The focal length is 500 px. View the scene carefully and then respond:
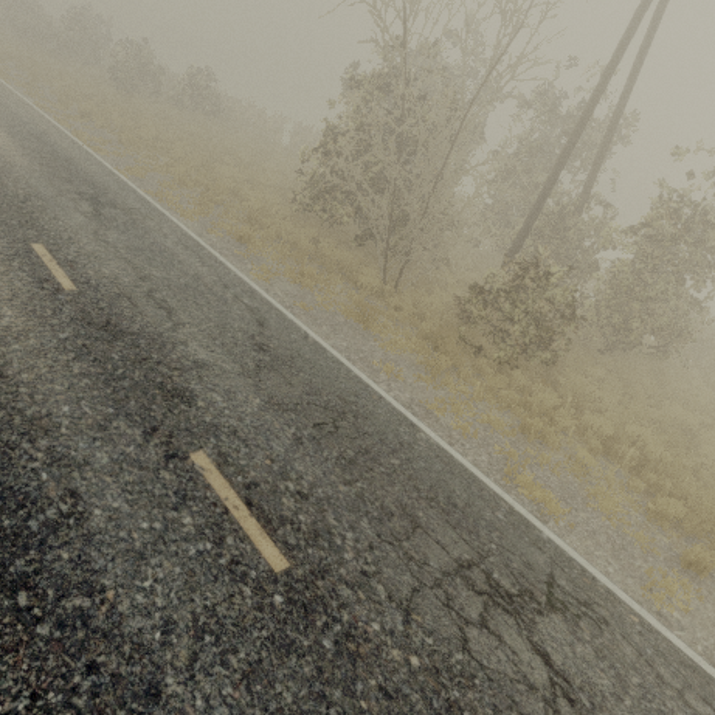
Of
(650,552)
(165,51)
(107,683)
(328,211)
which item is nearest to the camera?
(107,683)

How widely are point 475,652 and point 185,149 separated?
20.0m

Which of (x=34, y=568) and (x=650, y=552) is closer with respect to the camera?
(x=34, y=568)

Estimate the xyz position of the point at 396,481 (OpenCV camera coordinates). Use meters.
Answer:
(0.51, 1.63, 6.58)

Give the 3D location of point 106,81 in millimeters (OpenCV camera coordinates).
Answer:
(-13390, -14729, 26105)

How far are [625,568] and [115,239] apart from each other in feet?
35.0

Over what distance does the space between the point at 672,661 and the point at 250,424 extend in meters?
5.59

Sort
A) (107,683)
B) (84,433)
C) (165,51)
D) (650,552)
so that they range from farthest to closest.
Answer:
(165,51)
(650,552)
(84,433)
(107,683)

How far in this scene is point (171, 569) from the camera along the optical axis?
451 cm

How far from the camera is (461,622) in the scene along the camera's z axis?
5024mm

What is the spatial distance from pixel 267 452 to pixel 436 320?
7093mm

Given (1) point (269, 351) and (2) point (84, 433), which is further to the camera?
(1) point (269, 351)

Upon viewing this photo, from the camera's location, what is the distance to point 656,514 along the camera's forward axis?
8182 mm

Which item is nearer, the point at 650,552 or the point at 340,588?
the point at 340,588

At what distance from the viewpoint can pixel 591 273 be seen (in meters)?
14.0

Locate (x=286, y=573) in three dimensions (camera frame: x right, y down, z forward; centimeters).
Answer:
(-69, 208, 484)

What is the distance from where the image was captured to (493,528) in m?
6.47

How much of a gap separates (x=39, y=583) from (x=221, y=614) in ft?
4.86

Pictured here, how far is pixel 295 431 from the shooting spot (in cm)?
673

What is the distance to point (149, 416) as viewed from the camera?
6059 millimetres

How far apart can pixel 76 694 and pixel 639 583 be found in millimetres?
6650

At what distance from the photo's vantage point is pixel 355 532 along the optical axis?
557 centimetres

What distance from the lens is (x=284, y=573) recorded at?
15.9ft
